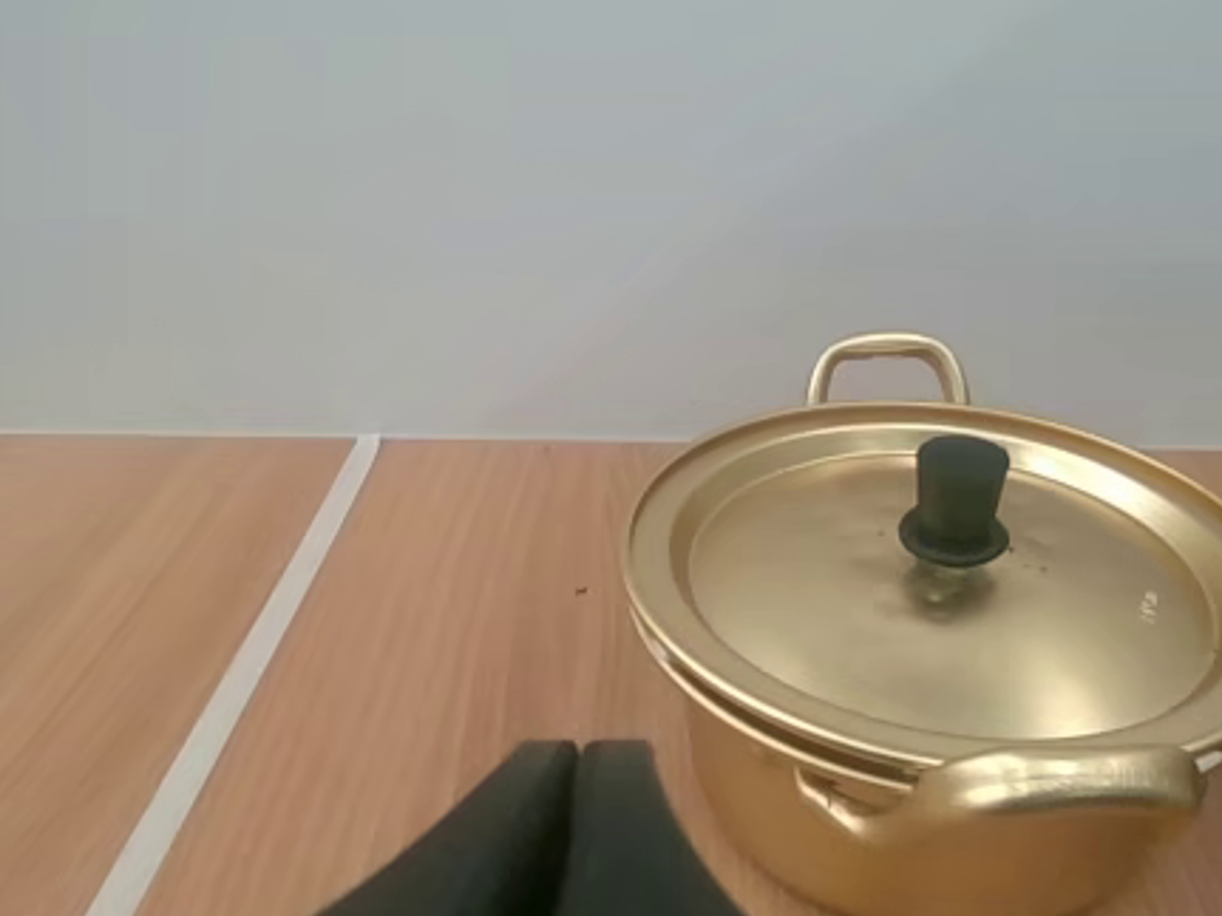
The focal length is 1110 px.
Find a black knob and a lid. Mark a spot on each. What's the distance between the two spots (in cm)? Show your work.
Black knob: at (954, 528), depth ≈ 27.9 cm
Lid: at (1010, 585), depth ≈ 27.2 cm
Difference across the image ≈ 1.9 cm
Depth difference = 27.9 − 27.2 = 0.7 cm
Distance = √(difference across the image² + depth difference²) = √(1.9² + 0.7²) = 2.0 cm
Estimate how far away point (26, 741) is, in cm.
32.8
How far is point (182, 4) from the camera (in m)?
0.407
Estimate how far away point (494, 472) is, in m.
0.479
